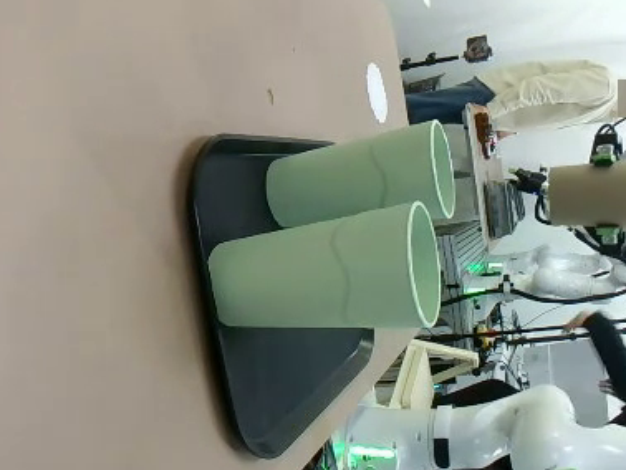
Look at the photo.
farther target (the point at (593, 17), the point at (27, 67))	The point at (593, 17).
the point at (20, 20) depth from viewpoint	28.2 cm.
more remote of the point at (171, 134) and the point at (539, 17)	The point at (539, 17).
distance camera to the point at (221, 311)	42.7 cm.
range to the point at (171, 108)	42.0 cm.
